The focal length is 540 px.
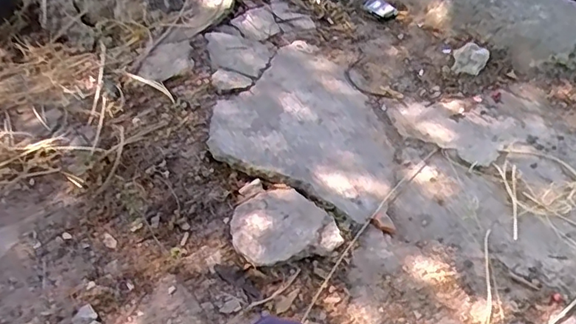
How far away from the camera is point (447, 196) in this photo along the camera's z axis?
1.260m

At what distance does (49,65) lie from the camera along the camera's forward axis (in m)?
1.790

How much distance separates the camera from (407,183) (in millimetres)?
1280

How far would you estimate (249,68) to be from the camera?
1.525 m

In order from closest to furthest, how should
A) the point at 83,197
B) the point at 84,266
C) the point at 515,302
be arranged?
the point at 515,302
the point at 84,266
the point at 83,197

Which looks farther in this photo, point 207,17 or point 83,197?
point 207,17

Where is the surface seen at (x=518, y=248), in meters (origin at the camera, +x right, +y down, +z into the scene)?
(0.495, 0.186, 1.156)

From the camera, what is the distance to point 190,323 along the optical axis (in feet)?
3.459

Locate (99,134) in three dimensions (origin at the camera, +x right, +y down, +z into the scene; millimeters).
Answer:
(-520, -76, 1483)

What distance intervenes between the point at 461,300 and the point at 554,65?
33.29 inches

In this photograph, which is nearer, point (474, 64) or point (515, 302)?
point (515, 302)

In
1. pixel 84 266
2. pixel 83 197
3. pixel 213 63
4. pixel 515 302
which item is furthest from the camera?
pixel 213 63

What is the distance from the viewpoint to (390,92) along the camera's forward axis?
1525 millimetres

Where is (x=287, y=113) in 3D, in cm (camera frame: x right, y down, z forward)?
(-0.1, -12.8, 142.0)

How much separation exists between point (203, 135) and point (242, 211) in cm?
23.7

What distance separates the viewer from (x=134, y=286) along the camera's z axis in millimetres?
1131

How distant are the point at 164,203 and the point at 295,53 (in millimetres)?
633

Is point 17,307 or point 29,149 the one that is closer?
point 17,307

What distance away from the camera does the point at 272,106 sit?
1430 millimetres

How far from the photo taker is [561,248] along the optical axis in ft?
3.773

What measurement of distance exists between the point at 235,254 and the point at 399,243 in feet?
1.157

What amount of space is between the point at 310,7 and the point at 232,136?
70.1cm

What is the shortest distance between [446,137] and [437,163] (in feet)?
0.334
